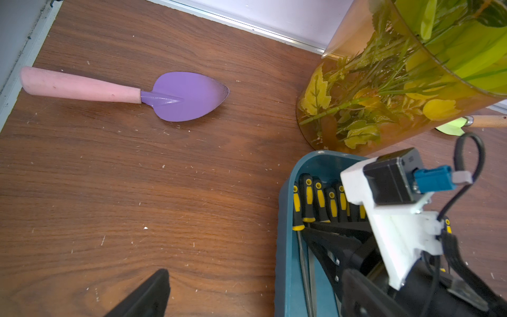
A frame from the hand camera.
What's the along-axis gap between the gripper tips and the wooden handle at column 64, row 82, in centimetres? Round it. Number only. 16
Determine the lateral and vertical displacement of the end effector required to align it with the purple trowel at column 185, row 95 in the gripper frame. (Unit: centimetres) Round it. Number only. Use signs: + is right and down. [-10, -6]
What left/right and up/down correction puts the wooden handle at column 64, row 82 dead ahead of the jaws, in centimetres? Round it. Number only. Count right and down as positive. [-21, -8]
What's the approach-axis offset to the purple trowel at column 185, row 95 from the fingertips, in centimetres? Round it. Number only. 21
